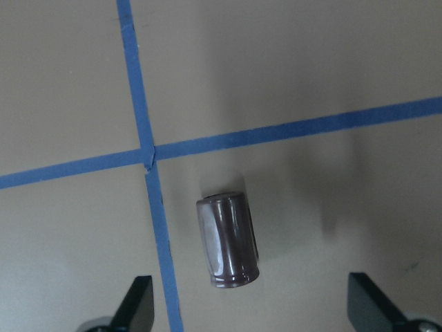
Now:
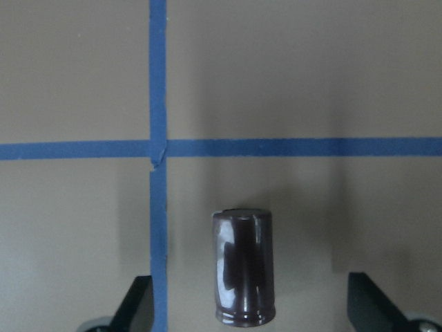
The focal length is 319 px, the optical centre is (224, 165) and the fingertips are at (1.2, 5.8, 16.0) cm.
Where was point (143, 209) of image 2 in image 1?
[144, 206]
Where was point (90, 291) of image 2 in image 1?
[113, 278]
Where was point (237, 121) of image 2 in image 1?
[208, 121]
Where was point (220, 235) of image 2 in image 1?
[204, 218]
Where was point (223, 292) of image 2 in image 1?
[213, 263]
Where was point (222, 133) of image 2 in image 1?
[197, 134]
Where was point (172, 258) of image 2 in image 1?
[173, 242]
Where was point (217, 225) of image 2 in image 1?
[201, 210]
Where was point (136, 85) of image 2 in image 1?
[122, 105]
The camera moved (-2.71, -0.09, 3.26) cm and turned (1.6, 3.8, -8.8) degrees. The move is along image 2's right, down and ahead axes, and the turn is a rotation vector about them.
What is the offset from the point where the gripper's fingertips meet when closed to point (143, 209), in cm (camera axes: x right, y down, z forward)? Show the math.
In image 1: (144, 206)
Lens distortion: small
Without the rotation = (144, 206) rotated by (-1.6, -3.8, 8.8) degrees = (115, 201)
Shift in x = 115 - 143 = -28 px
Pixels from centre = 115 - 224 = -109 px
Depth = (focal length * move right - pixels from centre * move ahead) / shift = (319 * (-2.71) - (-109) * 3.26) / (-28) = (-864.49 - (-355.34)) / (-28) = -509.15 / (-28) = 18.2 cm
Right of the camera = (x - centre x) * depth / focal length = (143 - 224) * 18.2 / 319 = -4.6 cm
Down from the camera = (y - centre y) * depth / focal length = (209 - 165) * 18.2 / 319 = 2.5 cm
Offset = (right, down, depth) - fingertips = (-4.6, 2.5, 18.2) - (1.2, 5.8, 16.0) = (-5.8, -3.3, 2.2) cm
Between the fingers? no
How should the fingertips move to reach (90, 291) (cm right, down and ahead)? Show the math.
In image 1: (113, 278)
Lens distortion: small
Without the rotation = (113, 278) rotated by (-1.6, -3.8, 8.8) degrees = (70, 271)
Shift in x = 70 - 90 = -20 px
Pixels from centre = 70 - 224 = -154 px
Depth = (focal length * move right - pixels from centre * move ahead) / shift = (319 * (-2.71) - (-154) * 3.26) / (-20) = (-864.49 - (-502.04)) / (-20) = -362.45 / (-20) = 18.1 cm
Right of the camera = (x - centre x) * depth / focal length = (90 - 224) * 18.1 / 319 = -7.6 cm
Down from the camera = (y - centre y) * depth / focal length = (291 - 165) * 18.1 / 319 = 7.1 cm
Offset = (right, down, depth) - fingertips = (-7.6, 7.1, 18.1) - (1.2, 5.8, 16.0) = (-8.8, 1.3, 2.1) cm
Between the fingers? no
